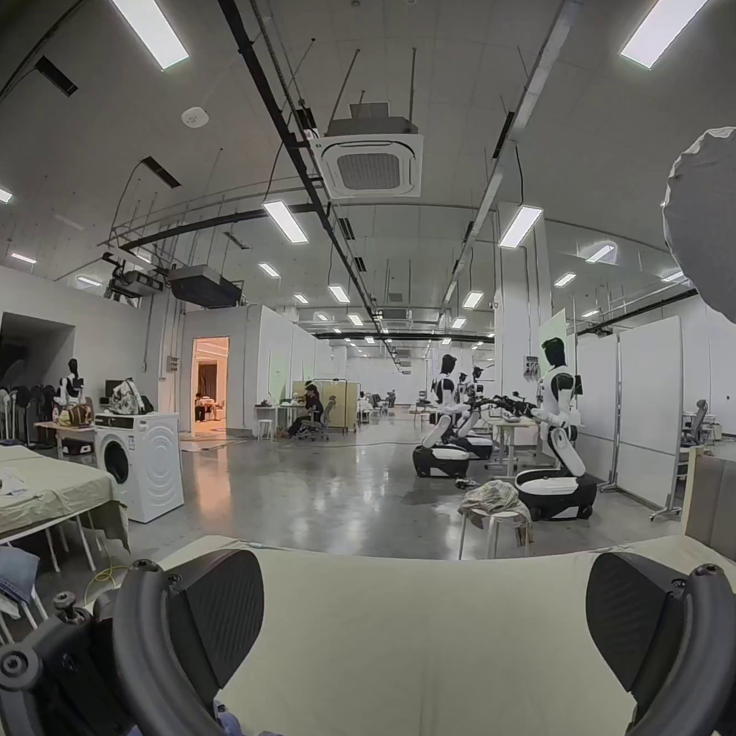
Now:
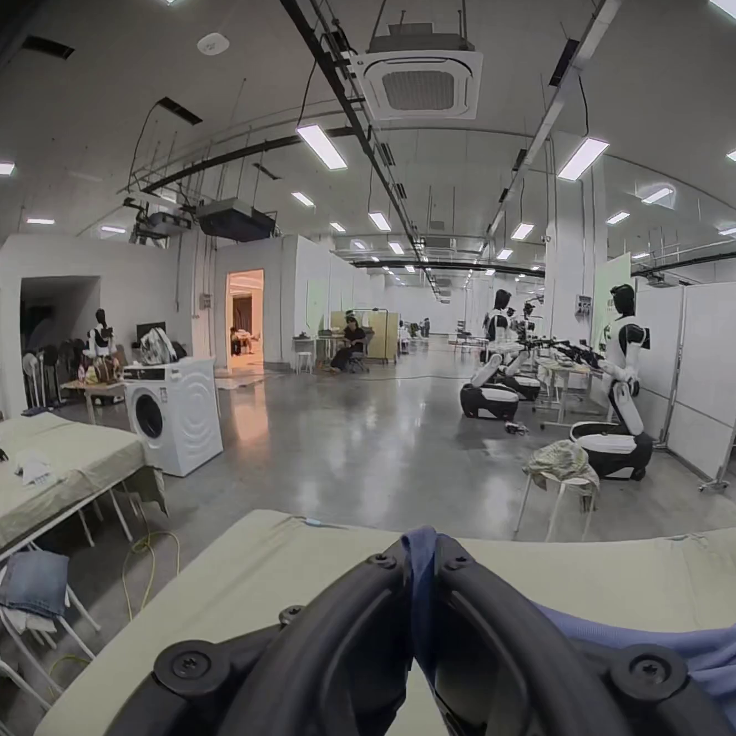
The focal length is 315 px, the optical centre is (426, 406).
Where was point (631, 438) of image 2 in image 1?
[573, 479]
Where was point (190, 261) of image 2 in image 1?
[160, 323]
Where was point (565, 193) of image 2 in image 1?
[509, 260]
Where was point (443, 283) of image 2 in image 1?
[403, 354]
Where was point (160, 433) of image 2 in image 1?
[126, 479]
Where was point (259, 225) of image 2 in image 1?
[226, 293]
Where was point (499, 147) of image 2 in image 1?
[449, 220]
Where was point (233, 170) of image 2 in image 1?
[205, 238]
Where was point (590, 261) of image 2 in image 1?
[536, 322]
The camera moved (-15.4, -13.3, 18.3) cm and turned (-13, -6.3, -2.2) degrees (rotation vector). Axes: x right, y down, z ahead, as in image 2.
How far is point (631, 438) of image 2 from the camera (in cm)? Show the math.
Match in image 1: (573, 479)
Lens distortion: too large to triangulate
Depth ≈ 220.1 cm
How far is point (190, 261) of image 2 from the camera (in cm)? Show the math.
Match in image 1: (160, 323)
Lens distortion: too large to triangulate
Depth ≈ 521.5 cm
